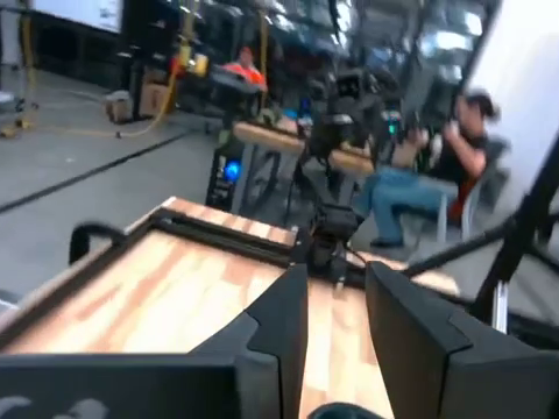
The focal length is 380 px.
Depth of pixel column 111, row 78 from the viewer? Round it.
~467cm
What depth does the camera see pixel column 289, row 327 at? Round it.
~7cm
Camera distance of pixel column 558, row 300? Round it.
~282cm
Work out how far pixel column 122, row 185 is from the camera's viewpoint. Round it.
~301cm
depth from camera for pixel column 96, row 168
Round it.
~317cm
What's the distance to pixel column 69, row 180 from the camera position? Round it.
~285cm
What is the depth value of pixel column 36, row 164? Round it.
~296cm
